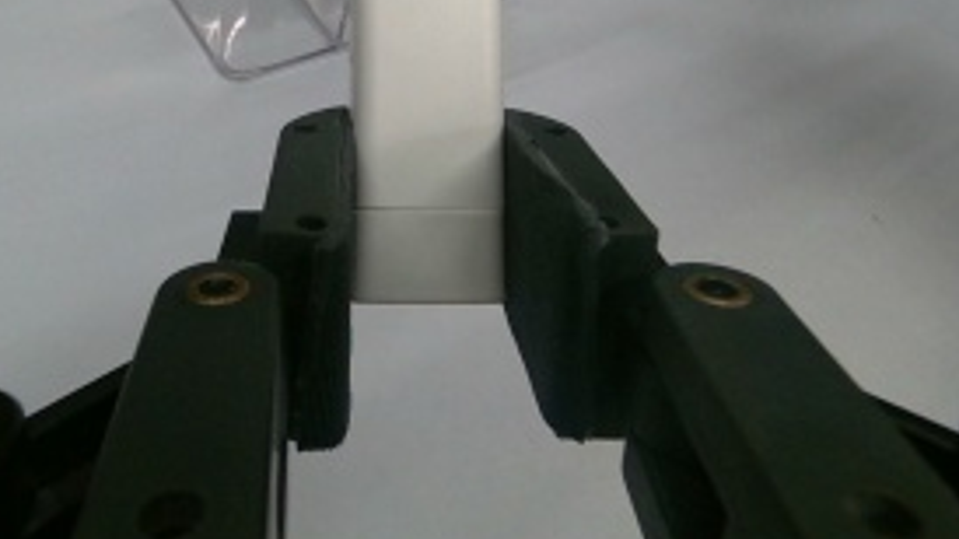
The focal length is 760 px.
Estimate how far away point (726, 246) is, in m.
0.253
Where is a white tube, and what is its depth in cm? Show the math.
Position in the image: (425, 47)
Edge pixels: (351, 24), (498, 24)
Size in pixels = 498 - 351 = 147 px
True size ≈ 1.8 cm
Distance from the camera = focal length · true size / size in pixels = 760 · 1.8 / 147 = 9.3 cm
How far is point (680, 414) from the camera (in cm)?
6.1
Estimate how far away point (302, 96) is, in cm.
25.6
